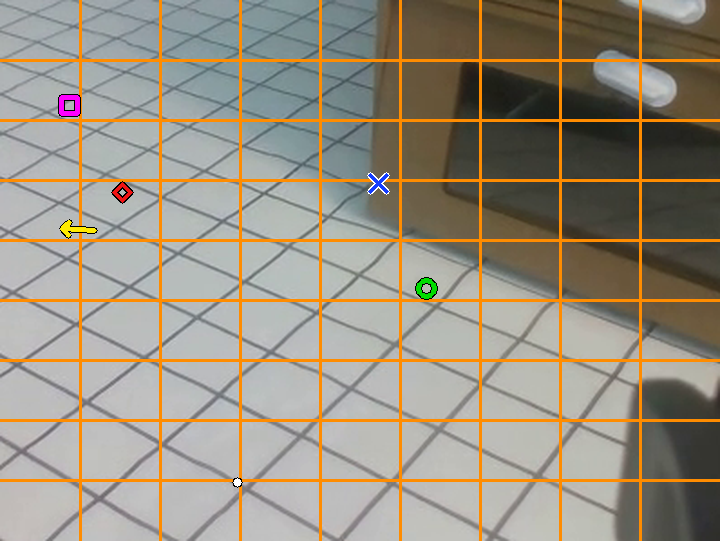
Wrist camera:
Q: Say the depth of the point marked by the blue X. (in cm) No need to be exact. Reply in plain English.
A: Roughly 61 cm.
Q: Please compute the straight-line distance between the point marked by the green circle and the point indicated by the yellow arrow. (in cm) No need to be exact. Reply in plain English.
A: It comes to 21 cm.
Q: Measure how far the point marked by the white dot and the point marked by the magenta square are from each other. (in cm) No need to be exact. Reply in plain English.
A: Estimated: 38 cm.
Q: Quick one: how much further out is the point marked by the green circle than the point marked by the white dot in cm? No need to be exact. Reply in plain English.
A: Depth difference is 11 cm.
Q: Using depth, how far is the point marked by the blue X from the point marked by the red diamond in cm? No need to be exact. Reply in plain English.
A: Close to 16 cm.
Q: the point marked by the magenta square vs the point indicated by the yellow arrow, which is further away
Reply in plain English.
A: The point marked by the magenta square is further.
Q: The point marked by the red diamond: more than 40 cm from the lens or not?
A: yep
